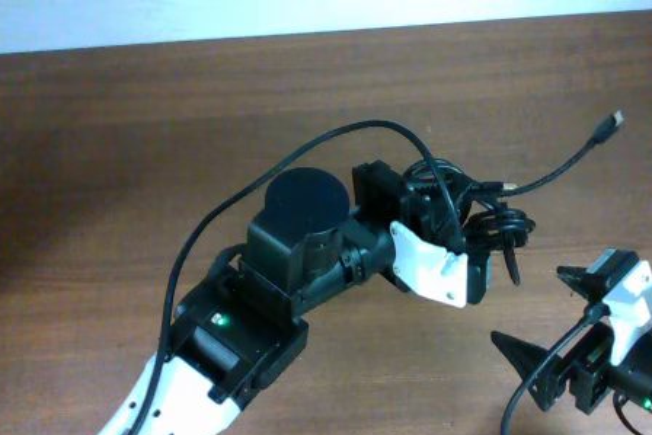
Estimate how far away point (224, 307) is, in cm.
46.4
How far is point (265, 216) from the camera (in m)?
0.426
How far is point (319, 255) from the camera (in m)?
0.446
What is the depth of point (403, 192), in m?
0.504
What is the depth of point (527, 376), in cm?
58.4
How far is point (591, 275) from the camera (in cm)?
60.7
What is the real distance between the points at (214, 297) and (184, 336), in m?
0.035
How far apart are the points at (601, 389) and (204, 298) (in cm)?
33.5
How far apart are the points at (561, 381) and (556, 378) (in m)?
0.014
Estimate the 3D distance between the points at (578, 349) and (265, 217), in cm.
28.1
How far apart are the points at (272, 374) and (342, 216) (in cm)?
12.5
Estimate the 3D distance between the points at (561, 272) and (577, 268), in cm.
2.0
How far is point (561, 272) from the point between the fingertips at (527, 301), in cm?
4.8
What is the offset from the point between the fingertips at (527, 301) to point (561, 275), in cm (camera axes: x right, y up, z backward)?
3.7, 2.4, -1.8
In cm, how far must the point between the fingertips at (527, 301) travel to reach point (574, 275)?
5.1
